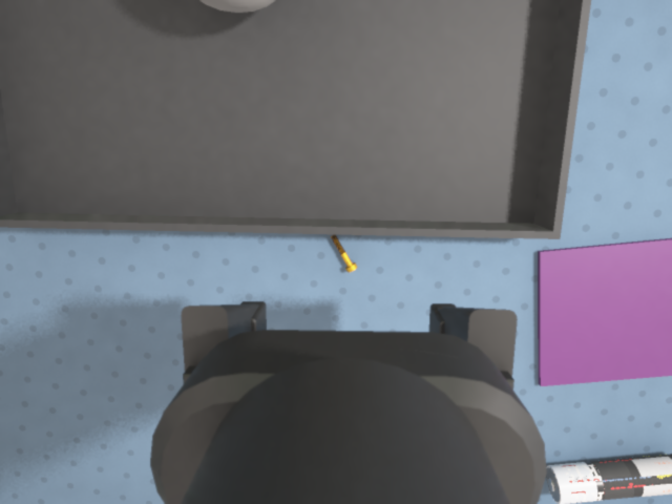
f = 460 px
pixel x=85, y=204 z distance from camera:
220 millimeters
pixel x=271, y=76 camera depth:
206 millimeters
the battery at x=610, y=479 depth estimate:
234 millimeters
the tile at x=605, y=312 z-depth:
228 millimeters
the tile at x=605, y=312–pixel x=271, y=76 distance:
195 millimeters
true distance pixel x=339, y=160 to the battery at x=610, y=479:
210 millimeters
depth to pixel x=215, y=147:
213 millimeters
